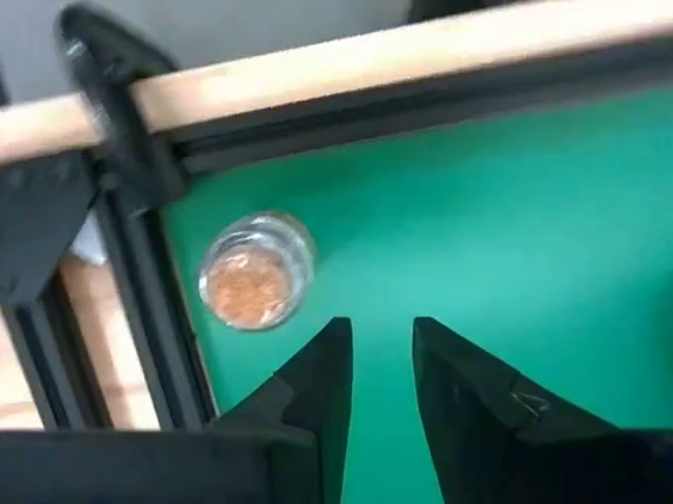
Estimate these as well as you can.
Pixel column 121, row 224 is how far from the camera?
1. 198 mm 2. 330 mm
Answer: 1
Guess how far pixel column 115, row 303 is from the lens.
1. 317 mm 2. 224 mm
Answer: 2
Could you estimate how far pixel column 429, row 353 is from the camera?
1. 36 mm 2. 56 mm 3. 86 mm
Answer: 3
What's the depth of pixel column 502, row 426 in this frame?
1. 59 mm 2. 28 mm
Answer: 1
